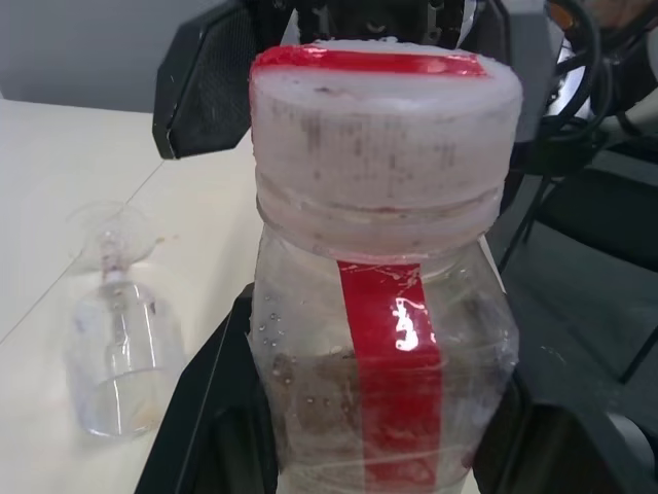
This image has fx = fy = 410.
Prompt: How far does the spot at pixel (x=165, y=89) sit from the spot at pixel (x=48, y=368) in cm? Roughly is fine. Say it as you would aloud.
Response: twenty-six centimetres

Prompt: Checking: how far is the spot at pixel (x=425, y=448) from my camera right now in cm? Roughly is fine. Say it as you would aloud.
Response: six centimetres

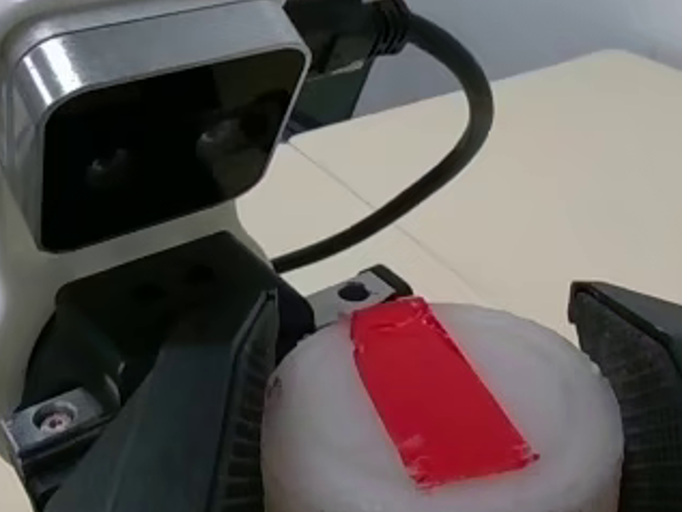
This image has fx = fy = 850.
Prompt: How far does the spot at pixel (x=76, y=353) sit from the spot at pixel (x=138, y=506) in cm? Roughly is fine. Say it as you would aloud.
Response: nine centimetres

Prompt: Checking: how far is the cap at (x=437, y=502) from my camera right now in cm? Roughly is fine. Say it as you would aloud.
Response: seven centimetres

